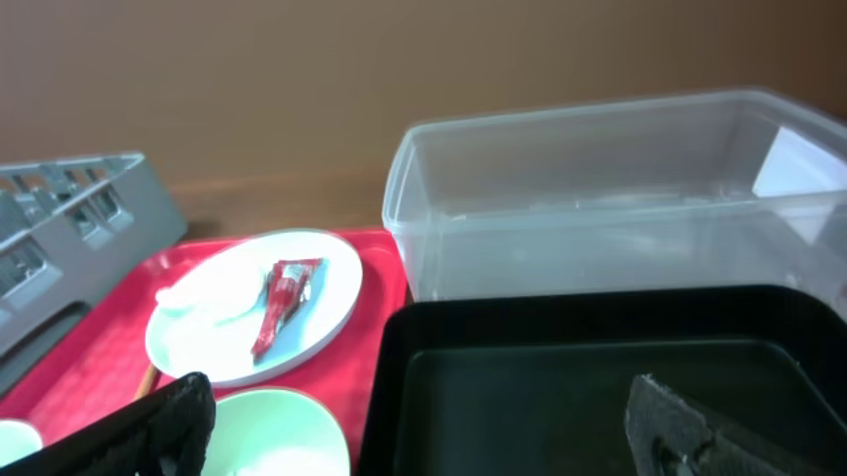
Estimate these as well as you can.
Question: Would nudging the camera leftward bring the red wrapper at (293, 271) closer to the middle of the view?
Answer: Yes

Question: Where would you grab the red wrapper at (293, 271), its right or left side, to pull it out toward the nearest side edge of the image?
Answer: Left

